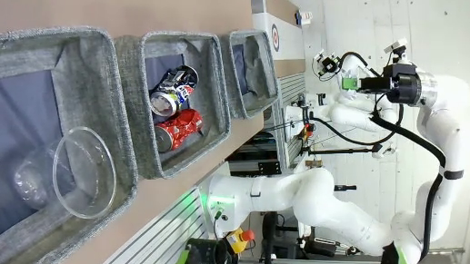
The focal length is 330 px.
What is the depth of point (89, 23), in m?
0.394
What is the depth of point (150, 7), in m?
0.531
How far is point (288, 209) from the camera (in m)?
1.010
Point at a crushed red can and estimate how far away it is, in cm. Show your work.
Position in the image: (175, 129)
Endpoints: (171, 119), (184, 141)
Span in the image = √((184 − 171)² + (141 − 119)²) = 26 px
Real span ≈ 4.6 cm
Distance = focal length × real span / span in the image = 330 × 4.6 / 26 = 58.4 cm
